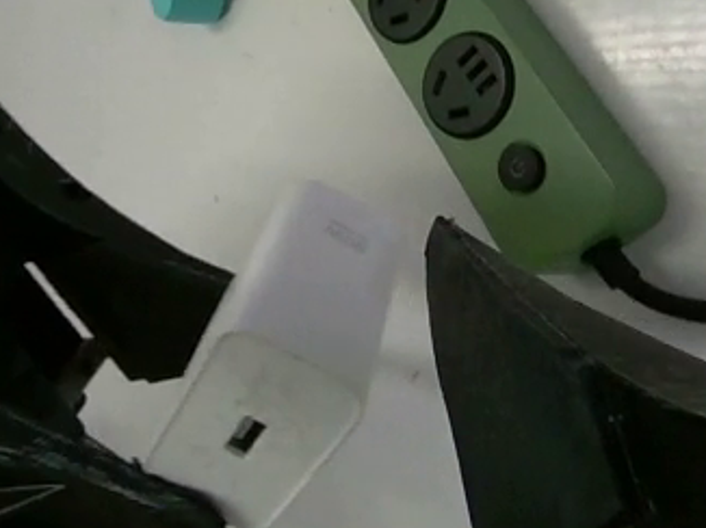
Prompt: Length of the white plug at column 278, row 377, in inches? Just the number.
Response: 3

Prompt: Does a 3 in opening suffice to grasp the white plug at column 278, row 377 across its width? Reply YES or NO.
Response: YES

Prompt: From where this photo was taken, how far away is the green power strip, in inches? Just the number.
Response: 10

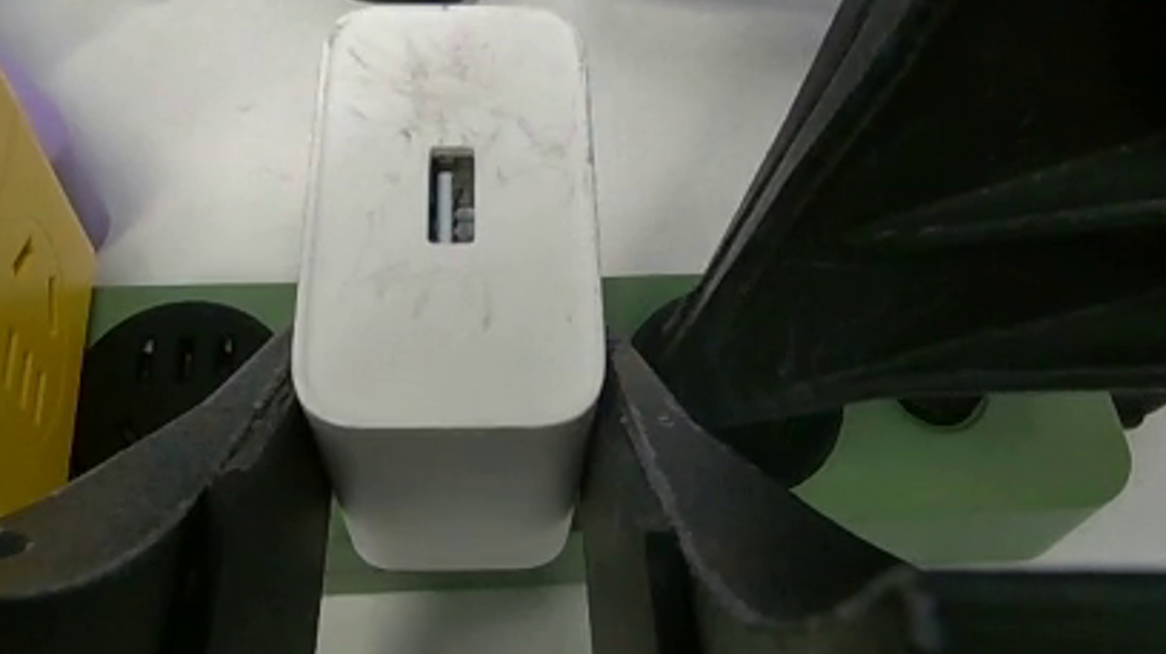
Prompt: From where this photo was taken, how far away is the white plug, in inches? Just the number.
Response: 4

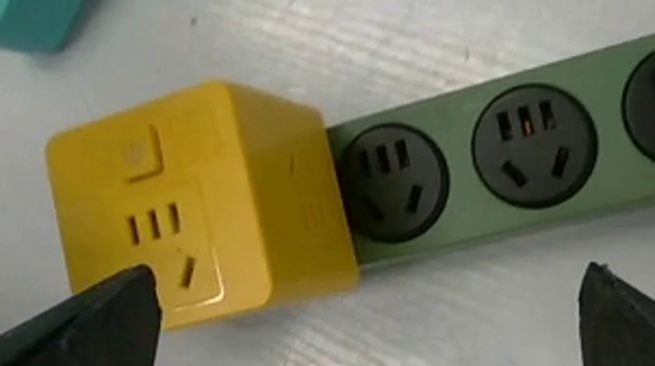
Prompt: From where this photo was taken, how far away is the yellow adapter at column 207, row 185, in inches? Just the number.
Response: 8

